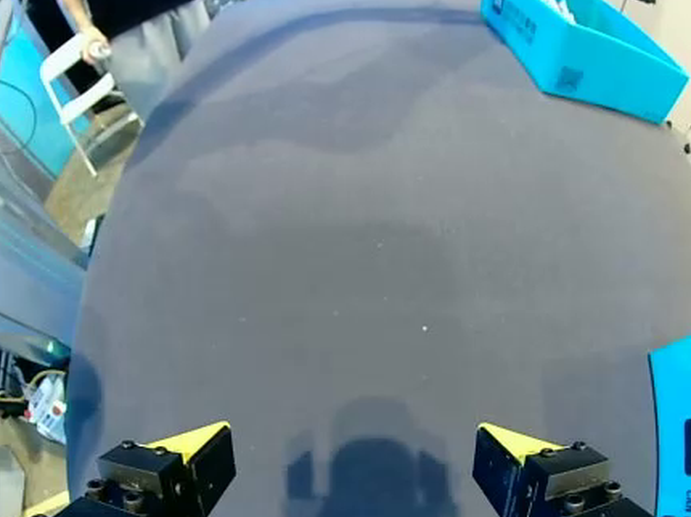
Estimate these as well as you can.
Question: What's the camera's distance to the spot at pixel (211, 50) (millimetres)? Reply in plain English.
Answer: Relative to the camera, the spot at pixel (211, 50) sits at a depth of 578 millimetres.

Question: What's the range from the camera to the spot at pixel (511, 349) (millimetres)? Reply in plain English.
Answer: The distance between the lens and the spot at pixel (511, 349) is 259 millimetres.

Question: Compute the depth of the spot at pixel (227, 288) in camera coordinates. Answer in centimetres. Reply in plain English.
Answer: The spot at pixel (227, 288) lies at roughly 31.1 centimetres from the camera.

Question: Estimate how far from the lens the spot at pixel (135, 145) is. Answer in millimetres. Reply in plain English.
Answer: From the lens, the spot at pixel (135, 145) is about 447 millimetres away.

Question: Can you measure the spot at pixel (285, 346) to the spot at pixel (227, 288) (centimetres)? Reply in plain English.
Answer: From the spot at pixel (285, 346) to the spot at pixel (227, 288) it is 8.4 centimetres.

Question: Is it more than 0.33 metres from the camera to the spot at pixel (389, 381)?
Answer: no

